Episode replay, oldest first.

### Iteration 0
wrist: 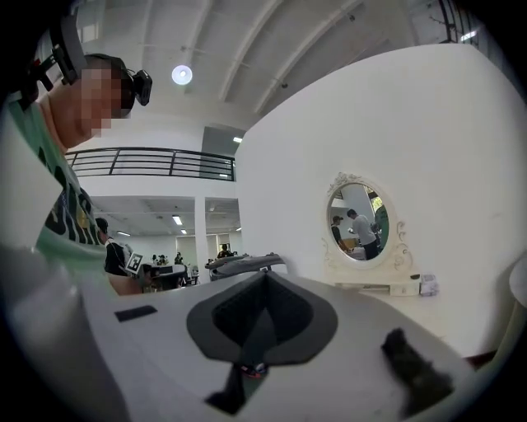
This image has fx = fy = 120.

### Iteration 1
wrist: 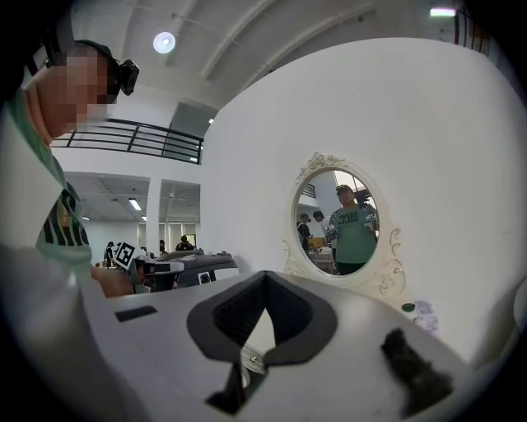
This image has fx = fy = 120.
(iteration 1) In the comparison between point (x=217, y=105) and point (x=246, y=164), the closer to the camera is point (x=246, y=164).
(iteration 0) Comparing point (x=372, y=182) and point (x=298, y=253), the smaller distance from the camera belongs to point (x=372, y=182).
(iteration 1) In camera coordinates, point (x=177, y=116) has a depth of 285 cm.
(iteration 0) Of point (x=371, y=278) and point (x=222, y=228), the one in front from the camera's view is point (x=371, y=278).
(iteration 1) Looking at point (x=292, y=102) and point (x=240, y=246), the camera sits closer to point (x=292, y=102).
